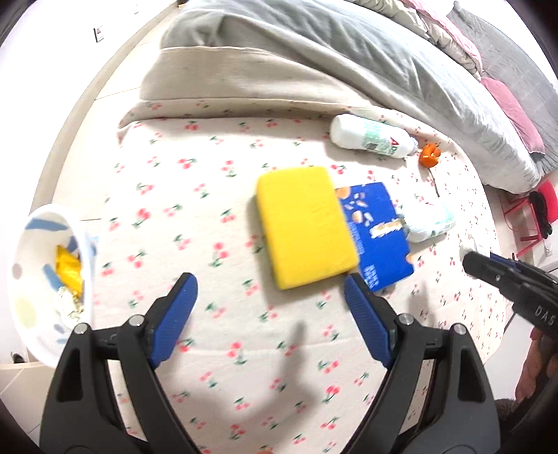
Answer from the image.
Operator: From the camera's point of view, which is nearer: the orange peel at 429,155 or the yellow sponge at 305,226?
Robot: The yellow sponge.
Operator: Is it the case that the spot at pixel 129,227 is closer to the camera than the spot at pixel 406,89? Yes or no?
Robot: Yes.
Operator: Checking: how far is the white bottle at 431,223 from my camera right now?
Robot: 16.3 cm.
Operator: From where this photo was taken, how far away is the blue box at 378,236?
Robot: 15.8 cm.
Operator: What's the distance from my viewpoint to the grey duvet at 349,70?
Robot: 17.9 cm.
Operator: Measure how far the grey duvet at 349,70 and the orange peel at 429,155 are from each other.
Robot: 15.7 cm.
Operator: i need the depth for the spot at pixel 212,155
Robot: 19.0 cm.
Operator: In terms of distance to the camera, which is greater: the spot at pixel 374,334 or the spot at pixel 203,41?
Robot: The spot at pixel 203,41.
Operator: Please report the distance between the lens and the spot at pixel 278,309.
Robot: 15.2 cm.
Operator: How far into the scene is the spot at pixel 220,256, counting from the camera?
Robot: 16.0 cm.
